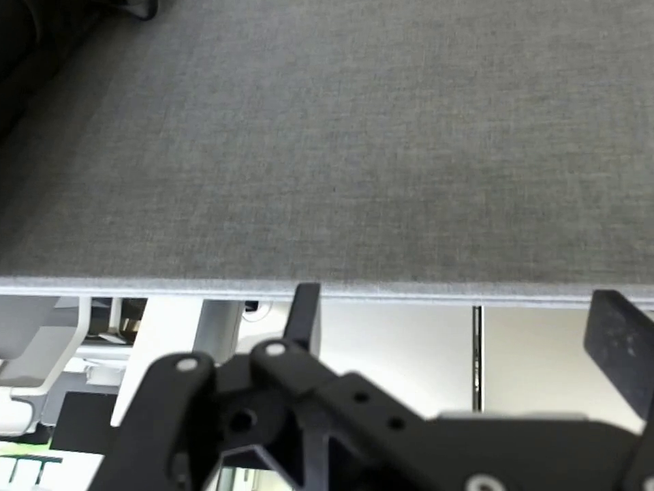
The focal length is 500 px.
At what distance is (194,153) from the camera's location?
0.49 meters

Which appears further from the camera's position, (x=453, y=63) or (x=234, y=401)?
(x=453, y=63)

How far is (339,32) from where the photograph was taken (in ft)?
1.68

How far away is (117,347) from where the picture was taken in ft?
10.70

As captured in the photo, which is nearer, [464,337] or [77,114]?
[77,114]

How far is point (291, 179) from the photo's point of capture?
1.451ft

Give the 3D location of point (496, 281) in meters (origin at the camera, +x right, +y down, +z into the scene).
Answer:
(0.123, 0.026, 0.352)

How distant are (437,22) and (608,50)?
15.8 cm

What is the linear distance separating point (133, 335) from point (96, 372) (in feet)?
2.60

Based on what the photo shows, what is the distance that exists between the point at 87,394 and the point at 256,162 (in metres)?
3.69

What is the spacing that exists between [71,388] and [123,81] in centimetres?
379.7

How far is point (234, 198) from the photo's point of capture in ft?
1.48

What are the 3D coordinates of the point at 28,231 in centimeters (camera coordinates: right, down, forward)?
(-28.3, -1.3, 50.0)

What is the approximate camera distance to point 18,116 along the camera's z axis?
1.604ft

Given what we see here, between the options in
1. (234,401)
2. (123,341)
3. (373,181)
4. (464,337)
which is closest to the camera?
(234,401)

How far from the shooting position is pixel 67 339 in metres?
2.86

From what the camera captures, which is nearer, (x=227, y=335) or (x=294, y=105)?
(x=294, y=105)

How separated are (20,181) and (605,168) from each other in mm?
550

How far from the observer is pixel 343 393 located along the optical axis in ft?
0.30

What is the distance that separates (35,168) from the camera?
1.770ft

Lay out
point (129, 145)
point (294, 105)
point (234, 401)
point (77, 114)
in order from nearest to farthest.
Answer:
1. point (234, 401)
2. point (294, 105)
3. point (129, 145)
4. point (77, 114)

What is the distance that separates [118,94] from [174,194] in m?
0.17

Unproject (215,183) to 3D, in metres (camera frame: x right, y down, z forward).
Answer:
(-0.100, -0.057, 0.464)
